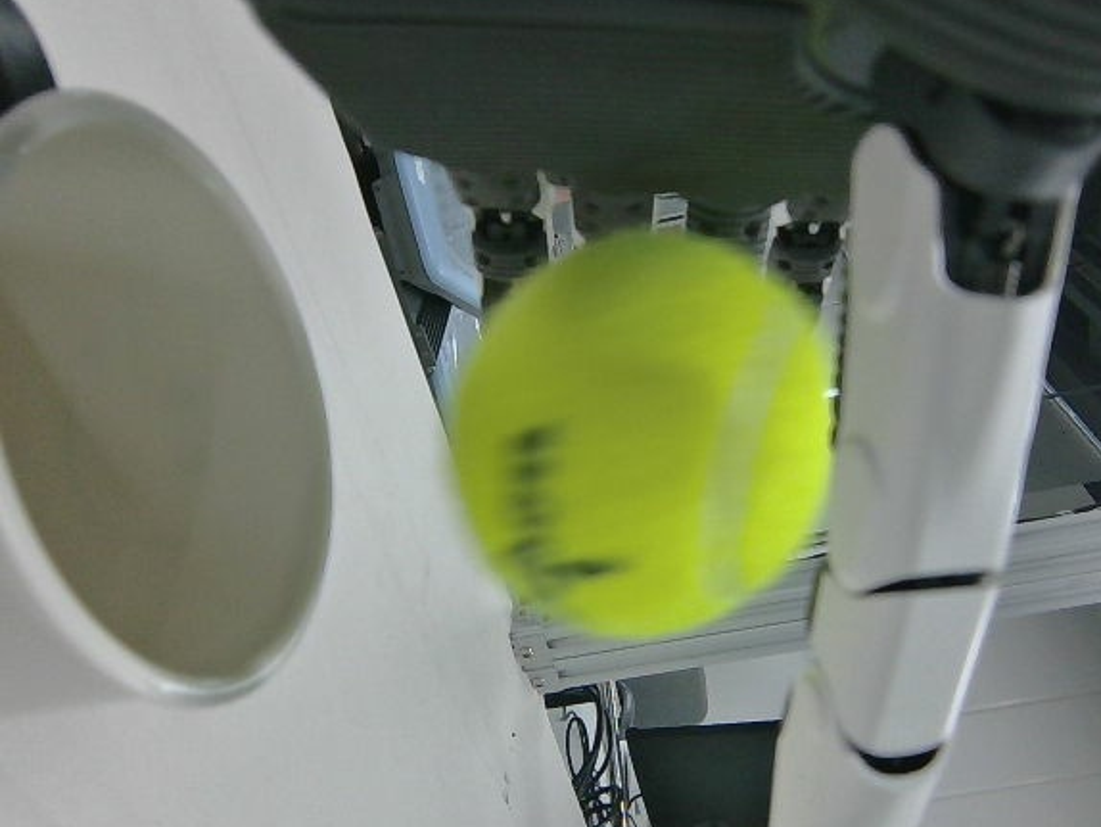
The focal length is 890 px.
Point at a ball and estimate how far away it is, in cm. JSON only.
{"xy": [641, 409], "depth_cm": 11.1}
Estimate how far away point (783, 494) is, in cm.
11.9
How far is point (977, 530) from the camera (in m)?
0.08
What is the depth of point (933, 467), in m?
0.08
